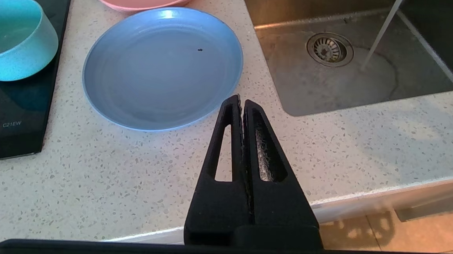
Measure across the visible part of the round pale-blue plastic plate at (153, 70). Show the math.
Actual span ≈ 20.0 cm
Endpoints: (82, 79), (242, 60)
Span in the image = √((242 − 82)² + (79 − 60)²) = 161 px
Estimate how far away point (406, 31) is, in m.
0.672
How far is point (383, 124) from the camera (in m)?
0.299
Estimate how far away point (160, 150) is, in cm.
29.1
